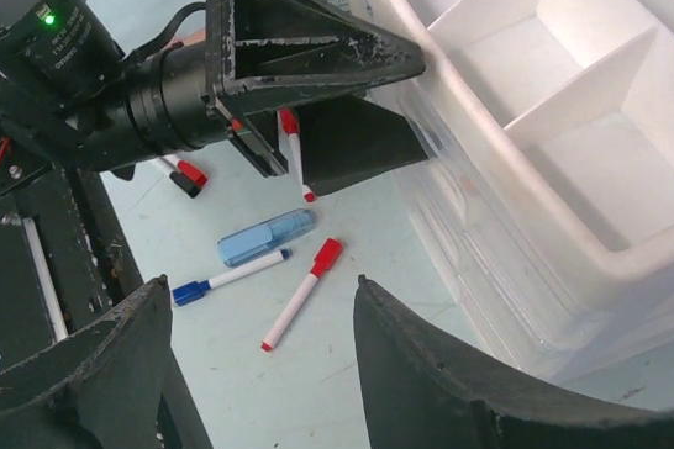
If the gripper wants to line up with the blue-capped marker @ (191, 291), which way should it move laterally?
Options: right | left
left
Tell me: right or left, which direction moves the gripper toward the red-capped marker @ (330, 251)?
Options: left | right
right
